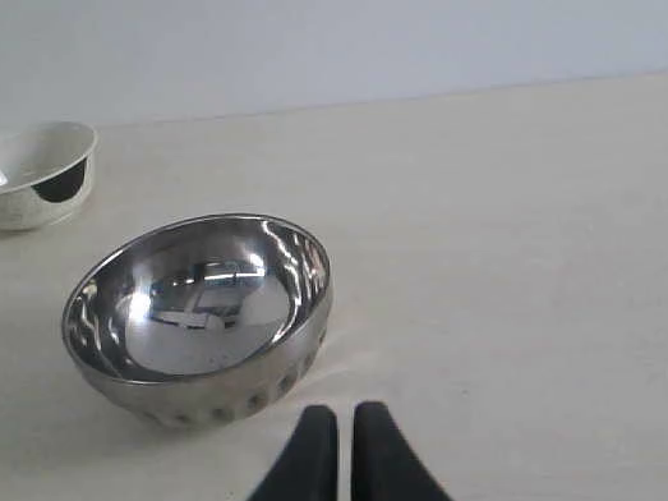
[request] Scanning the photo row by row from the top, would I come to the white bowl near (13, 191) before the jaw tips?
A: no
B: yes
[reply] B
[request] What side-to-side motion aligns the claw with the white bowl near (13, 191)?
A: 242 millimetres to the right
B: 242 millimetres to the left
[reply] B
